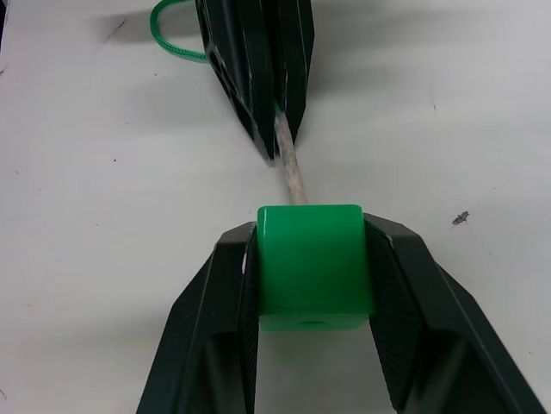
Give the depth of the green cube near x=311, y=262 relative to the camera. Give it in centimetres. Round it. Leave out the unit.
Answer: 8
